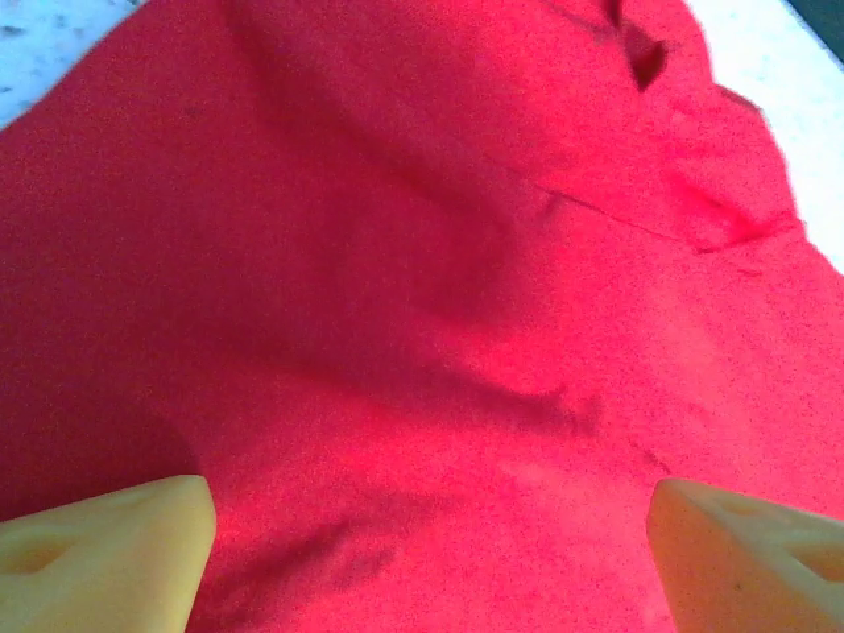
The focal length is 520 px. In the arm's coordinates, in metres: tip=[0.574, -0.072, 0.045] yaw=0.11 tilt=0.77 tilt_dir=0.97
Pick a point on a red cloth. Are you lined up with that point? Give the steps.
Red cloth: pixel (431, 273)
Where the gripper would land if it went straight down: (369, 477)
Error right in the image ≈ 0.015 m
Error up in the image ≈ 0.047 m
Image right, in the arm's axes = (cos(yaw), sin(yaw)) = (cos(0.11), sin(0.11)) = (0.994, 0.110)
Image up, in the arm's axes = (-sin(yaw), cos(yaw)) = (-0.110, 0.994)
Move = error right × image right + error up × image up = 0.015 × (0.994, 0.110) + 0.047 × (-0.110, 0.994) = (0.010, 0.048) m
New position = tip + move = (0.574, -0.072) + (0.010, 0.048) = (0.584, -0.024) m
Length of the move = √(0.010² + 0.048²) = 0.049 m
Lined up (within 0.02 m)? 0.049 ≥ 0.02, so no
